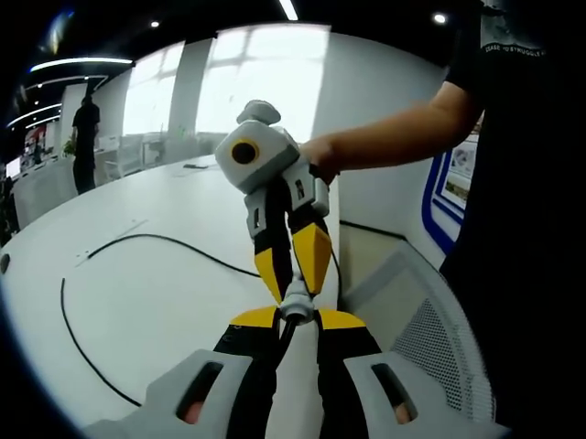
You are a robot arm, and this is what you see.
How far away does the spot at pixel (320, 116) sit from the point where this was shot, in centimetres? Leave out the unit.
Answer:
198
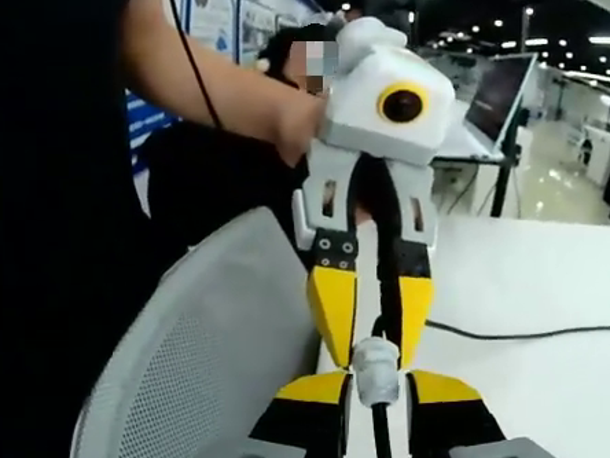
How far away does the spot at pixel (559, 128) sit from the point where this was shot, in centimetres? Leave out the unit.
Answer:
334
